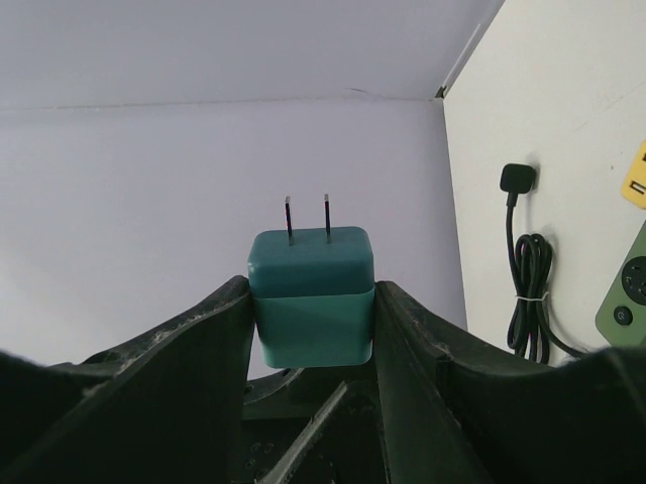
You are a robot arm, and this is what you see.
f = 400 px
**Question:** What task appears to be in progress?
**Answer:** Handling a plug or charger, possibly to plug it in

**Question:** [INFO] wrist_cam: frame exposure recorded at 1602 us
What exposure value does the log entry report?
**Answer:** 1602 us

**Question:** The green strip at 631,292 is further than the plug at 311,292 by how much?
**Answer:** 0.17 metres

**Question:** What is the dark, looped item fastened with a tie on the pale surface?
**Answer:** A bundled black cable

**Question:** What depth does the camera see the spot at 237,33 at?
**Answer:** 0.64 metres

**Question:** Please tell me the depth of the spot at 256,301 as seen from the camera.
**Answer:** 0.13 metres

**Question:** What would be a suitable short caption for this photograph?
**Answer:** Gripper holding a two-pronged teal object

